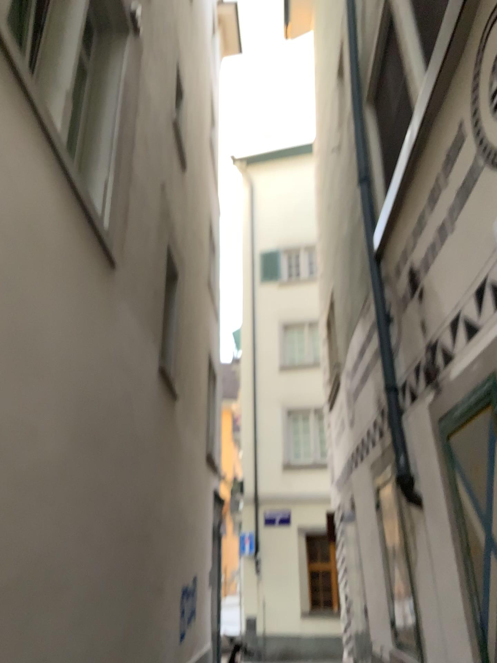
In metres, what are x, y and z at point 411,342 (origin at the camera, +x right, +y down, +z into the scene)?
(1.14, 0.09, 3.93)

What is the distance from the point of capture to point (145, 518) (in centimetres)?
457

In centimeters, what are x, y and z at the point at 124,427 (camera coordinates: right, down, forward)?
(-89, 69, 395)

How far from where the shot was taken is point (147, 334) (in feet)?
16.0

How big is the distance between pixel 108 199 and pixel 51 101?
0.91 m

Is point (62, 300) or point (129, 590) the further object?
point (129, 590)

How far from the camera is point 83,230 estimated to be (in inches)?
126

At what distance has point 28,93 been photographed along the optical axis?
8.22 ft

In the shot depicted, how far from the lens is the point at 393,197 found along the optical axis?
161 inches

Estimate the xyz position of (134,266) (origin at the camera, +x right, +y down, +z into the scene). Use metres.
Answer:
(-0.92, -0.50, 4.48)

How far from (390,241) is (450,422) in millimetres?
1680

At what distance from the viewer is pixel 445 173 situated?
10.4ft

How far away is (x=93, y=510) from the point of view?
10.5 ft

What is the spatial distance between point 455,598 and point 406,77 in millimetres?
3521

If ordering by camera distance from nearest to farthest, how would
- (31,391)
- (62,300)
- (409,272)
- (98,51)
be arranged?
(31,391) → (62,300) → (409,272) → (98,51)

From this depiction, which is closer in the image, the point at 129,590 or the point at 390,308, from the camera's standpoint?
the point at 129,590

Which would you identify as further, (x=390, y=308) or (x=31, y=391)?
(x=390, y=308)

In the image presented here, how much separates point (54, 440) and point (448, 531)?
7.75 ft

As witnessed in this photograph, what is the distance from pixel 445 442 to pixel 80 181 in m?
2.70

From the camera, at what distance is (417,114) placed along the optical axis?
3.38m

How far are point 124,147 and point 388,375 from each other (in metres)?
2.71

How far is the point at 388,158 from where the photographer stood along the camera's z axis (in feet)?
14.6

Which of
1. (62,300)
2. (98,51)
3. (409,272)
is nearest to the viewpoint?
(62,300)
